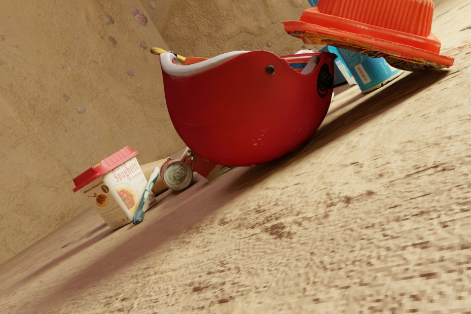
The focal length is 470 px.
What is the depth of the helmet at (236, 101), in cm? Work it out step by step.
Edge pixels: (165, 103), (330, 103)
Actual span across the line of sight ≈ 20.9 cm
Span in pixels = 330 - 165 = 165 px
Depth = focal length × actual span / span in pixels = 470 × 20.9 / 165 = 59.5 cm
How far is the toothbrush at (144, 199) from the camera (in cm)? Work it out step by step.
Edge pixels: (159, 167), (135, 224)
Actual span across the line of sight ≈ 11.3 cm
Span in pixels = √((159 - 135)² + (224 - 167)²) = 62 px
Depth = focal length × actual span / span in pixels = 470 × 11.3 / 62 = 85.7 cm
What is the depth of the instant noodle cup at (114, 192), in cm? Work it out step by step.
Edge pixels: (73, 190), (137, 151)
Actual span across the line of sight ≈ 14.4 cm
Span in pixels = √((137 - 73)² + (190 - 151)²) = 75 px
Depth = focal length × actual span / span in pixels = 470 × 14.4 / 75 = 90.2 cm
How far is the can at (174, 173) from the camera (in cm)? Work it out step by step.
Edge pixels: (160, 175), (193, 175)
Actual span across the line of sight ≈ 6.5 cm
Span in pixels = 193 - 160 = 33 px
Depth = focal length × actual span / span in pixels = 470 × 6.5 / 33 = 92.6 cm
